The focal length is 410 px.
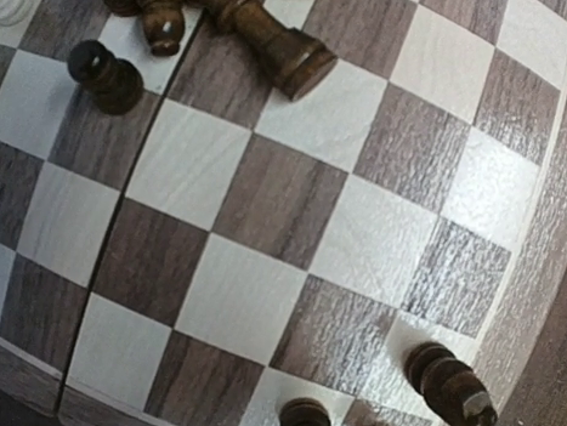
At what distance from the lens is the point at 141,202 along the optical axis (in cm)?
11.2

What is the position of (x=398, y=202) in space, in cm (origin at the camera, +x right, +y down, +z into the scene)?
(3.3, -0.3, 11.6)

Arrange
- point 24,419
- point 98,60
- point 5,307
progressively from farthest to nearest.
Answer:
1. point 24,419
2. point 5,307
3. point 98,60

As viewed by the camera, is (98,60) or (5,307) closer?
(98,60)

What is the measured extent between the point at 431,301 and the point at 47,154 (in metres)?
0.126

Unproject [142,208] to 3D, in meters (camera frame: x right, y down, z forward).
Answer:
(-0.040, -0.002, 0.112)

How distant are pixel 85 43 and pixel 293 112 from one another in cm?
5.9

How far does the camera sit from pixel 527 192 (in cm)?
11.8

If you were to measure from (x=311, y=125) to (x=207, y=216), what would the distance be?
3.9 centimetres

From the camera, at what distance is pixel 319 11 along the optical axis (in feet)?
0.375

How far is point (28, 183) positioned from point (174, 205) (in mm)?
49

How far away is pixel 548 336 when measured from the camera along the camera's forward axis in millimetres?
145

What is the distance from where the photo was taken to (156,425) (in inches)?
4.43

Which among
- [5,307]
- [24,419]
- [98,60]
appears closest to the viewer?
[98,60]

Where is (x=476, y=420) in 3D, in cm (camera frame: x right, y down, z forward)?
(4.6, 4.8, 8.1)

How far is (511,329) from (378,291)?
2.00 inches

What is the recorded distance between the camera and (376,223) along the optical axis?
0.116 meters

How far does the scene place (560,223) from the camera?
4.67 inches

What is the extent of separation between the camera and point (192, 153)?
11.3 cm

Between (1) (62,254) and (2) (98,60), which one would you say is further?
(1) (62,254)

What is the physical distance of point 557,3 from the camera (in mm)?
118

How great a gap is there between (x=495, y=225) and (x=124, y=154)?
0.376ft

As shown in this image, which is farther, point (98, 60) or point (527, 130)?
point (527, 130)
